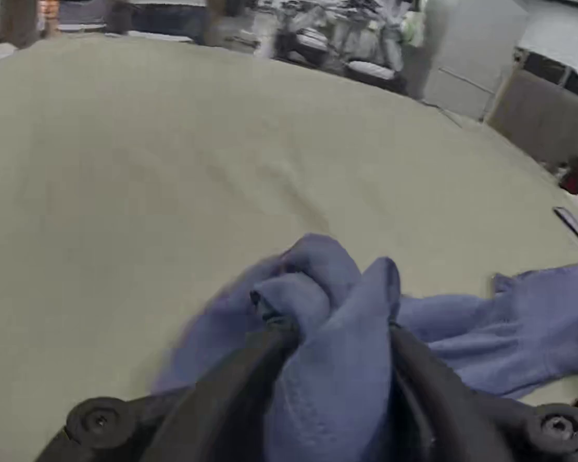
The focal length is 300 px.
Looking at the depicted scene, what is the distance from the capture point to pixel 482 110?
289.9 centimetres

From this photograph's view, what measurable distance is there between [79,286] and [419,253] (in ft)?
1.157

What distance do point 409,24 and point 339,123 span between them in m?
3.310

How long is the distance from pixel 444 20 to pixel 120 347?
3728mm

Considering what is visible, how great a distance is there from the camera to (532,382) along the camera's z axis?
178mm

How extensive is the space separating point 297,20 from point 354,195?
12.193 ft

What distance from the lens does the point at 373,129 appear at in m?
0.645

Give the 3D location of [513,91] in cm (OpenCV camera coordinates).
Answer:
(105.4, -63.2, 101.0)

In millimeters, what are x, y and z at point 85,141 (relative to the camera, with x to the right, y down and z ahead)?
(-290, -111, 345)

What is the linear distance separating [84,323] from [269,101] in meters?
0.576

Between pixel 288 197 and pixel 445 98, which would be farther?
pixel 445 98

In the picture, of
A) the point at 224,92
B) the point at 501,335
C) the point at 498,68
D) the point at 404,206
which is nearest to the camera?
the point at 501,335

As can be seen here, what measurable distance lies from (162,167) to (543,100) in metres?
1.414

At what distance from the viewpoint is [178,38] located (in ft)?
3.626

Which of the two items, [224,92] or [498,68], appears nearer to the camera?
[224,92]

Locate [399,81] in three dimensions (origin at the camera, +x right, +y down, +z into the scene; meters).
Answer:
(1.137, -1.547, 2.656)

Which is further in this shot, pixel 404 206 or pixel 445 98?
pixel 445 98

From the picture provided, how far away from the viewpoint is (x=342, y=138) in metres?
0.555

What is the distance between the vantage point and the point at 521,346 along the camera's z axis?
8.25 inches

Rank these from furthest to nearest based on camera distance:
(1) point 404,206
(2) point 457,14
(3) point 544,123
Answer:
(2) point 457,14, (3) point 544,123, (1) point 404,206

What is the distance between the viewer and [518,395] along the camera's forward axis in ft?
0.580

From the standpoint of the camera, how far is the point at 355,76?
2697mm

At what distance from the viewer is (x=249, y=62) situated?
0.903 m
